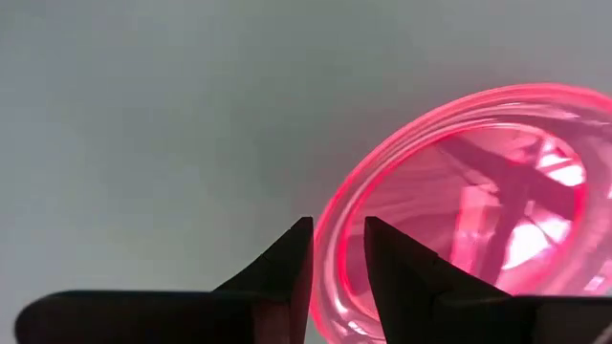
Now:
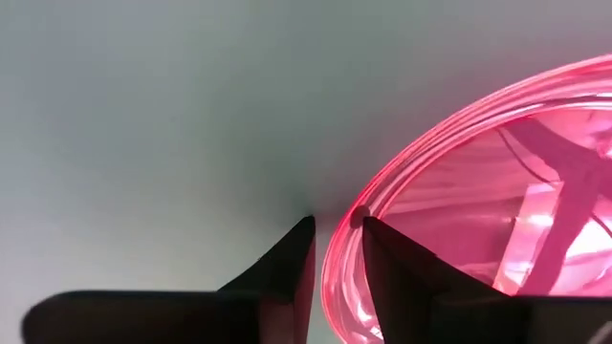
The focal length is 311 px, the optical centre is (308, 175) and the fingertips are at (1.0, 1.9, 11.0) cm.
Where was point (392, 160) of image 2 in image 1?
[356, 167]
